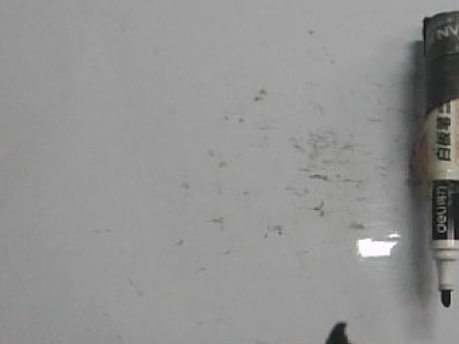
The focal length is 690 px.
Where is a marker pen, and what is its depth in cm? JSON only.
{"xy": [445, 43], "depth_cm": 32.2}
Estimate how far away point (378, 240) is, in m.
0.342
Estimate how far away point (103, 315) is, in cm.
33.7
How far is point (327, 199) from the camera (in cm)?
34.3
